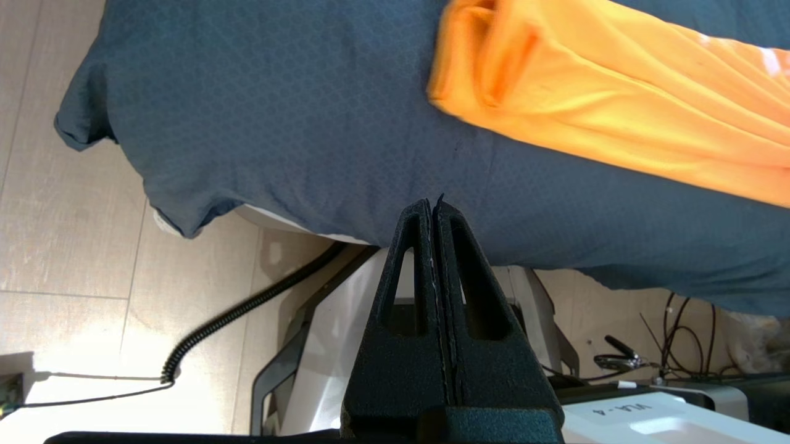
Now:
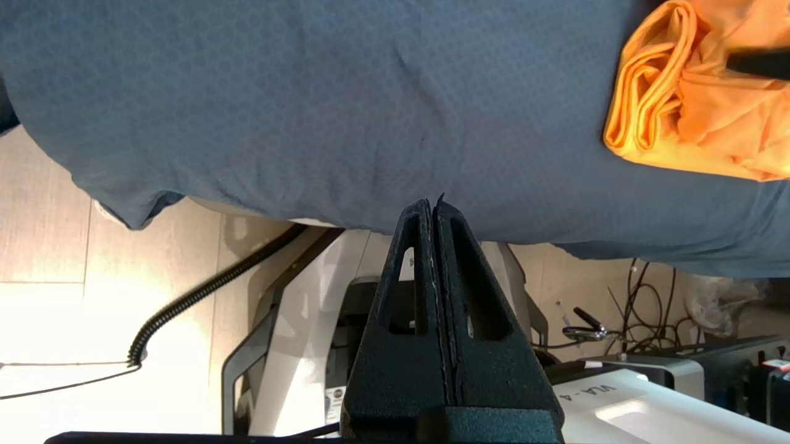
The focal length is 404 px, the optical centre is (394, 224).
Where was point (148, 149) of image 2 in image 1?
[215, 150]
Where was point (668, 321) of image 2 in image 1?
[710, 368]
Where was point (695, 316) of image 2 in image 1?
[740, 363]
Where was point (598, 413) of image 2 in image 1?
[634, 428]
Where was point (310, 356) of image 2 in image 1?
[338, 374]
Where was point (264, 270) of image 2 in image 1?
[295, 294]
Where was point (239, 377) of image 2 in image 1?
[268, 395]
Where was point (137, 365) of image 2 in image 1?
[170, 382]
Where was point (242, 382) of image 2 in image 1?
[270, 401]
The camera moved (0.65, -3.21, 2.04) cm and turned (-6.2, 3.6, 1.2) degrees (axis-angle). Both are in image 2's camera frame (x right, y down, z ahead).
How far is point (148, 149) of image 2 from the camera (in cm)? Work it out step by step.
Same point in image 1: (215, 150)
Lens distortion: small
Corrected for the turn = (215, 150) rotated by (6.2, -3.6, -1.2) degrees = (176, 105)
Shift in y = 105 - 149 = -44 px
Pixels from centre = 105 - 224 = -119 px
Depth = (focal length × move down - pixels from centre × move ahead) / shift = (404 × (-3.21) - (-119) × 2.04) / (-44) = (-1296.84 - (-242.76)) / (-44) = -1054.08 / (-44) = 24.0 cm
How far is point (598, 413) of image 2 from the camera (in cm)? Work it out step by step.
Same point in image 1: (634, 428)
Lens distortion: small
Corrected for the turn = (634, 428) rotated by (6.2, -3.6, -1.2) degrees = (595, 366)
Shift in y = 366 - 413 = -47 px
Pixels from centre = 366 - 224 = 142 px
Depth = (focal length × move down - pixels from centre × move ahead) / shift = (404 × (-3.21) - 142 × 2.04) / (-47) = (-1296.84 - 289.68) / (-47) = -1586.52 / (-47) = 33.8 cm
